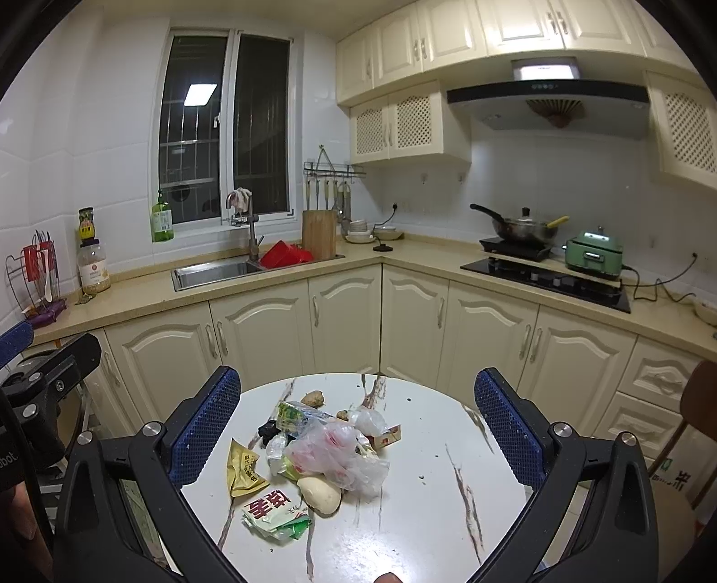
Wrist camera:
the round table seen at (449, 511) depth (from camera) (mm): 279
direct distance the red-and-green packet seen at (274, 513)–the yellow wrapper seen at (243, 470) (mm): 86
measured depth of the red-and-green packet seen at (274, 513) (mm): 274
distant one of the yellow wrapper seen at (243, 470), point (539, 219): point (539, 219)
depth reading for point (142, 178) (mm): 1049
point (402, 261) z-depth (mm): 1327
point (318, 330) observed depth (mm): 1275
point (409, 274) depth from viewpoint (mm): 1321
